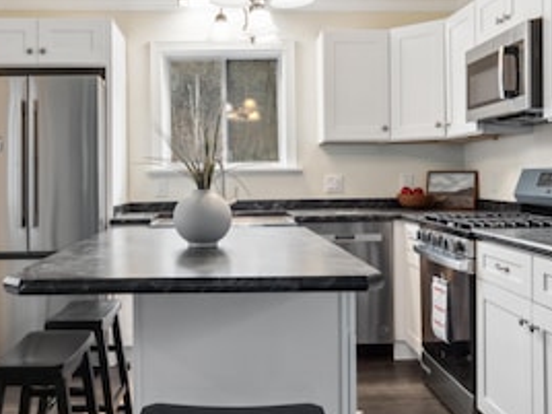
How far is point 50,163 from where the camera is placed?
3.98 m

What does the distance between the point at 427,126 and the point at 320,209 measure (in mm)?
986

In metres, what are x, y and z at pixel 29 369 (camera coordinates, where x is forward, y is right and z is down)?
(2.00, -0.71, 0.47)

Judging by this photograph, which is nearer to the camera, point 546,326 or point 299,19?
point 546,326

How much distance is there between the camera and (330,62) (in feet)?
15.3

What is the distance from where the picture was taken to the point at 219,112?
4.88 meters

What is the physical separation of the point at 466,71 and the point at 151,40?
7.10ft

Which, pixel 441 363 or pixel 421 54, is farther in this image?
pixel 421 54

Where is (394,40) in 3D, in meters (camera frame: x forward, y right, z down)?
(4.64, 0.77, -1.10)

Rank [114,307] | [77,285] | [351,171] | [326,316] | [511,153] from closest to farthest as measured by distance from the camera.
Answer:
1. [77,285]
2. [326,316]
3. [114,307]
4. [511,153]
5. [351,171]

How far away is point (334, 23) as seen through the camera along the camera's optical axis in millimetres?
4925

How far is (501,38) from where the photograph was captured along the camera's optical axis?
11.1 feet

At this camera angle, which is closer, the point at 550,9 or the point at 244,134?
the point at 550,9

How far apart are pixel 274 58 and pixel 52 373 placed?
3.46m

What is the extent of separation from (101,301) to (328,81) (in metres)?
2.35

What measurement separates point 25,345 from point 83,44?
8.24ft

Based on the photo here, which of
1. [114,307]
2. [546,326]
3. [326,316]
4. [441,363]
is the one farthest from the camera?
[441,363]

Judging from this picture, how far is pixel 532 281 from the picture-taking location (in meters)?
2.49

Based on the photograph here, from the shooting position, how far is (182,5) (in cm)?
464

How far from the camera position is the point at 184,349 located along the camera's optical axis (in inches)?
74.2

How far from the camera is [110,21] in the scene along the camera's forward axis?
426 cm

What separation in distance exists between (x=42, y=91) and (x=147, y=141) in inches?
41.0

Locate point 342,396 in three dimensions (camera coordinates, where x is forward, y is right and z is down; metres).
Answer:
(1.96, 0.18, 0.52)
